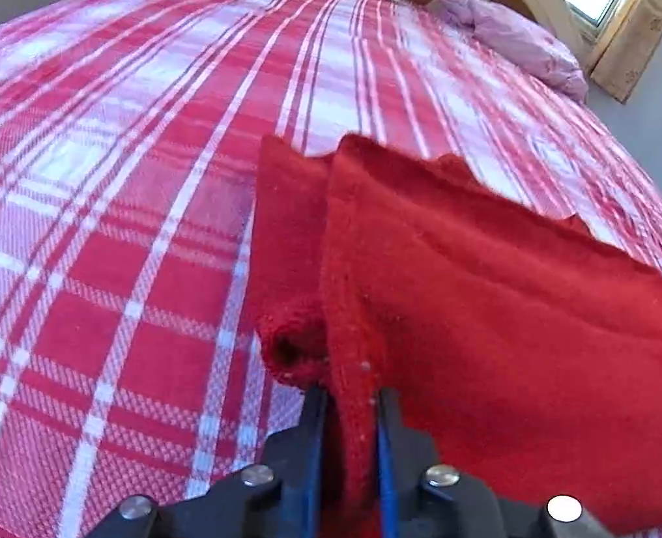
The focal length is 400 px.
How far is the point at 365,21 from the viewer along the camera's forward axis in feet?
2.39

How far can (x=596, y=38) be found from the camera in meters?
1.36

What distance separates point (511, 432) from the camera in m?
0.14

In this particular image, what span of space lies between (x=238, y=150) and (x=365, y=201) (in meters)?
0.10

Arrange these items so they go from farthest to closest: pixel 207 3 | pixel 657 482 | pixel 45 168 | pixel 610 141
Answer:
pixel 610 141 → pixel 207 3 → pixel 45 168 → pixel 657 482

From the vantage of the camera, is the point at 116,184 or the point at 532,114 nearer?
the point at 116,184

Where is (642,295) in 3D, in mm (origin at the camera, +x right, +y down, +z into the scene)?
(266, 17, 265)

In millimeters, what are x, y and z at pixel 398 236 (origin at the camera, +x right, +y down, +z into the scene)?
(32, -16, 188)

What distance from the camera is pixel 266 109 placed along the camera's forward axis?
305 mm

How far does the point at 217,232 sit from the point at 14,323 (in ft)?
0.36

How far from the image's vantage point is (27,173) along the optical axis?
180mm

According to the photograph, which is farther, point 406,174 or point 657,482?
point 406,174

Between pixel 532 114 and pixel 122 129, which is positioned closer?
pixel 122 129

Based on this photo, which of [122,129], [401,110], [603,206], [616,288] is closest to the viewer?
[122,129]

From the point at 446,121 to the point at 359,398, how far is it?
1.275 ft

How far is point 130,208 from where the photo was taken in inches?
7.42

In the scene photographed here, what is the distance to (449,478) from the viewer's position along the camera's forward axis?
0.07m

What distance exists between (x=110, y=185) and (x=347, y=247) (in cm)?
14.0

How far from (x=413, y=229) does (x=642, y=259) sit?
1.271ft

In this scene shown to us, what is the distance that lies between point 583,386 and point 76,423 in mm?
226

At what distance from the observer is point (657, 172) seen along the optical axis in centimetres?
162.0

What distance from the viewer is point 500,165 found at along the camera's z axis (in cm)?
38.8

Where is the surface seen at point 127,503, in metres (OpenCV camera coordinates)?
(-0.042, 0.046, 0.062)
